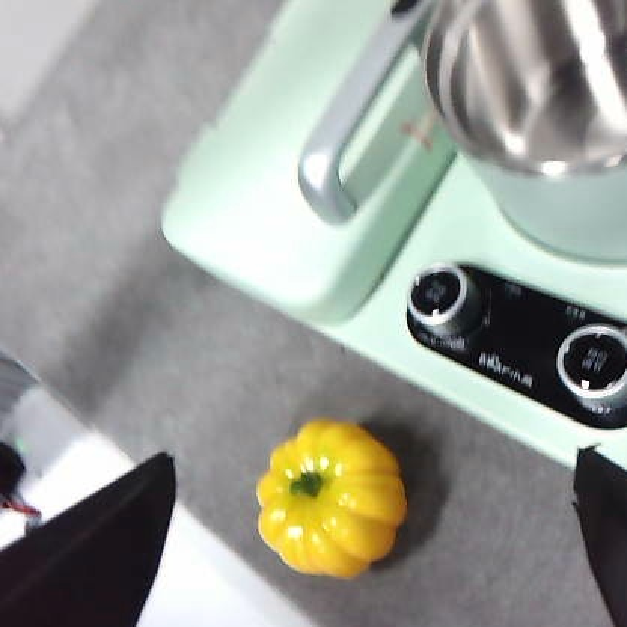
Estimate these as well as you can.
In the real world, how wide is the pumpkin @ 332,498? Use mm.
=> Around 84 mm across.
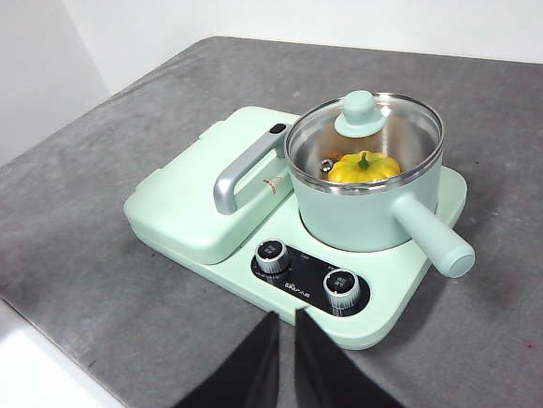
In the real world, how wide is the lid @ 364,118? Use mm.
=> Around 95 mm across.
